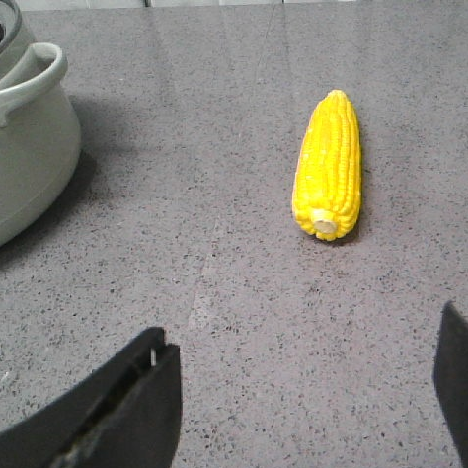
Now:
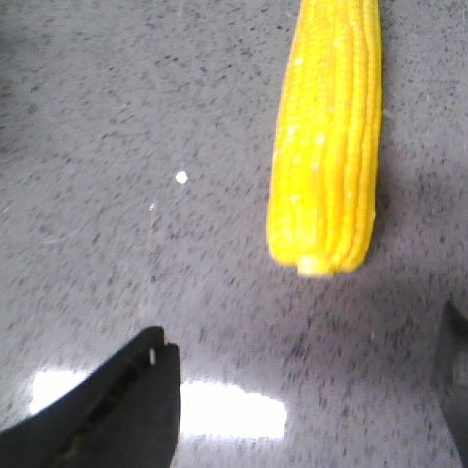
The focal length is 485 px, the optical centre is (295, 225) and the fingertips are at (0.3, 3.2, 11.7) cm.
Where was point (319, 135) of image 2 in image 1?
[322, 150]
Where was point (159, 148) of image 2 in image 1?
[223, 192]
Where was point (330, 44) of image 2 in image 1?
[327, 120]
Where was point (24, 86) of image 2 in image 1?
[142, 167]
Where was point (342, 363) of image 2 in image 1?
[346, 295]
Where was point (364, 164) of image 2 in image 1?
[351, 167]
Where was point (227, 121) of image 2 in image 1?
[267, 178]
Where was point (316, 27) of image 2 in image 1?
[319, 116]
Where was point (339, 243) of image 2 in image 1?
[337, 196]
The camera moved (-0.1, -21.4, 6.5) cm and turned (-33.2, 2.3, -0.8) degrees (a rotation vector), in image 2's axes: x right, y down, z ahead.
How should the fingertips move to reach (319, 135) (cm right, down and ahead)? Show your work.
Match in image 1: (322, 150)
Lens distortion: small
Without the rotation = (322, 150) rotated by (33.2, -2.3, 0.8) degrees = (311, -211)
Shift in y = -211 - 135 = -346 px
Pixels from centre = -211 - 225 = -436 px
Depth = (focal length × move down - pixels from centre × move ahead) / shift = (485 × (-21.4) - (-436) × 6.5) / (-346) = (-10379 - (-2834)) / (-346) = -7545 / (-346) = 21.8 cm
Right of the camera = (x - centre x) × depth / focal length = (319 - 295) × 21.8 / 485 = 1.1 cm
Down from the camera = (y - centre y) × depth / focal length = (135 - 225) × 21.8 / 485 = -4.0 cm
From the fingertips = (right, down, depth) - fingertips = (1.1, -4.0, 21.8) - (0.3, 3.2, 11.7) = (0.8, -7.2, 10.1) cm
Between the fingers? no
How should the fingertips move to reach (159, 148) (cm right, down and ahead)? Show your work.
Match in image 1: (223, 192)
Lens distortion: small
Without the rotation = (223, 192) rotated by (33.2, -2.3, 0.8) degrees = (184, -145)
Shift in y = -145 - 148 = -293 px
Pixels from centre = -145 - 225 = -370 px
Depth = (focal length × move down - pixels from centre × move ahead) / shift = (485 × (-21.4) - (-370) × 6.5) / (-293) = (-10379 - (-2405)) / (-293) = -7974 / (-293) = 27.2 cm
Right of the camera = (x - centre x) × depth / focal length = (159 - 295) × 27.2 / 485 = -7.6 cm
Down from the camera = (y - centre y) × depth / focal length = (148 - 225) × 27.2 / 485 = -4.3 cm
From the fingertips = (right, down, depth) - fingertips = (-7.6, -4.3, 27.2) - (0.3, 3.2, 11.7) = (-7.9, -7.5, 15.5) cm
Between the fingers? no
